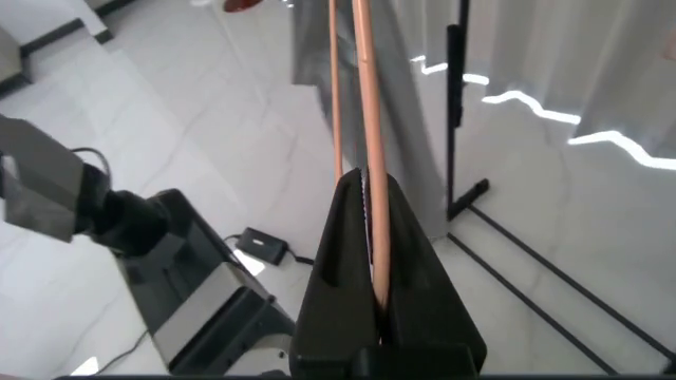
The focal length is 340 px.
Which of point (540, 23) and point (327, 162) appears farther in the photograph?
point (327, 162)

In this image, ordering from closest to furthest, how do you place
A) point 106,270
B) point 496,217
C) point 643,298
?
point 643,298, point 496,217, point 106,270

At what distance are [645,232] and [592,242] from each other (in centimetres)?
15.8

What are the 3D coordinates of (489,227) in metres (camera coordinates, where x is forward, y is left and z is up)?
(1.219, -0.558, -0.134)

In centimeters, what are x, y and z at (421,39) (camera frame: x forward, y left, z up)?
(174.4, -45.2, 77.3)

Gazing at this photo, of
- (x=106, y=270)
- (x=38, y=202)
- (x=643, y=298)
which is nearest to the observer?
(x=38, y=202)

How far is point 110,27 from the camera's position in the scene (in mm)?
3645

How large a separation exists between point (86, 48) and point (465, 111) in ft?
12.776

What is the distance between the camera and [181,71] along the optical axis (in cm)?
260.5

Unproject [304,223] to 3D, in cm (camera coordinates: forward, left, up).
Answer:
(146.0, 12.4, -14.1)

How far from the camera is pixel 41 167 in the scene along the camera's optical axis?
368 mm

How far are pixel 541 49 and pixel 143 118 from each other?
2401 mm

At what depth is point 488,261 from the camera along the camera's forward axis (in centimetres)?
115.2

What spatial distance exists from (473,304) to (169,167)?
1.751 m

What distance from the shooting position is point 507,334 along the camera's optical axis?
101.0 cm

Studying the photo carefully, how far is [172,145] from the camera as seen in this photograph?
6.929 feet

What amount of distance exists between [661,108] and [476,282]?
2.707 ft

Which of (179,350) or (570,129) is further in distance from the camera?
(570,129)

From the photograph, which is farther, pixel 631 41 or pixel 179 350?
pixel 631 41

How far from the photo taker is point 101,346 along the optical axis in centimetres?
134.6

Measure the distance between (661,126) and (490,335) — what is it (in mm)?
907

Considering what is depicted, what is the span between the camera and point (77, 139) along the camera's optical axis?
98.19 inches

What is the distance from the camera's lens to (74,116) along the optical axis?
8.937 ft
